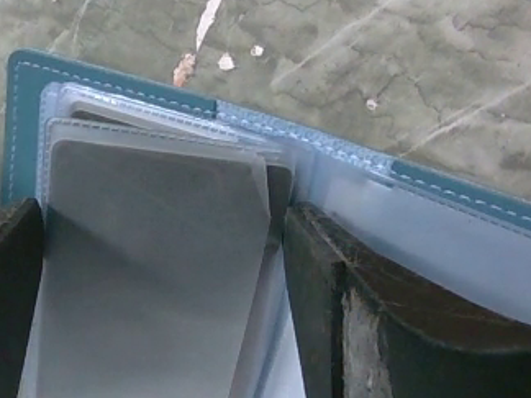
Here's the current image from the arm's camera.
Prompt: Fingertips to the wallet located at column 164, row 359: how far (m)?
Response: 0.039

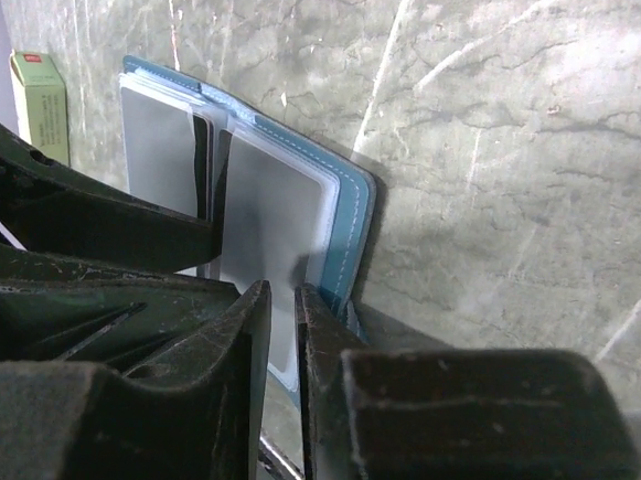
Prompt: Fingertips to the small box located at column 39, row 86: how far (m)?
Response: 0.344

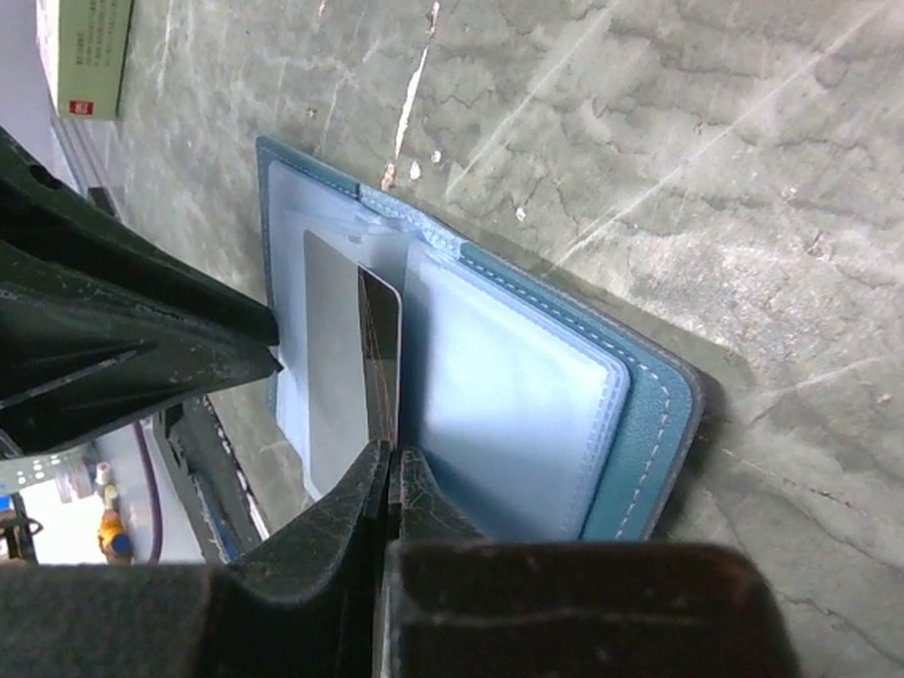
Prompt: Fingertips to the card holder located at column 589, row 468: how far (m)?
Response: 0.055

